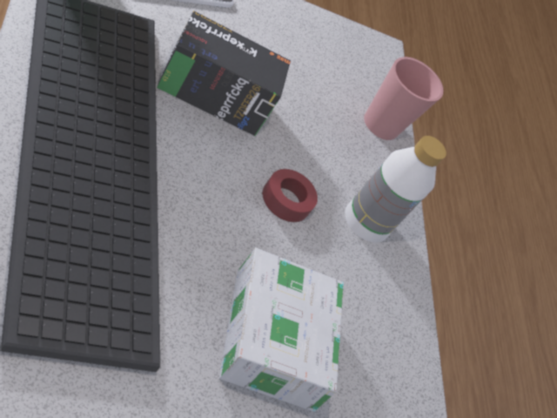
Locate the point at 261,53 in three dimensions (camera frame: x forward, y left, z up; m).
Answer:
(0.980, 0.018, 0.168)

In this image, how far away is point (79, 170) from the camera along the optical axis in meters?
0.836

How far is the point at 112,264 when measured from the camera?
2.599ft

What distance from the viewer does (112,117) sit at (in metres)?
0.894

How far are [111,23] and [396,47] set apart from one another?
1.407ft

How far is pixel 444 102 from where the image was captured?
2.450 m

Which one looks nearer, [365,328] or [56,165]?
[56,165]

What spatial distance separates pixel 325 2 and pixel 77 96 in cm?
167.8

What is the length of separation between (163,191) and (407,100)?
0.321 meters

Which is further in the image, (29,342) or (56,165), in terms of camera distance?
(56,165)

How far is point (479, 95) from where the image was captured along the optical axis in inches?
100.50

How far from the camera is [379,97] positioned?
42.14 inches

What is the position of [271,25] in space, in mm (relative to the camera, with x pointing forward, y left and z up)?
(1134, 9, 230)

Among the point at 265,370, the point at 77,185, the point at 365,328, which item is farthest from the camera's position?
the point at 365,328

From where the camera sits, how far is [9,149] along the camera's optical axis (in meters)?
0.836

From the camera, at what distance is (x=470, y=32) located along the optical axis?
273.8 cm

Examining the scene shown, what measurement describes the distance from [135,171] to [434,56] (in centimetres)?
184.0
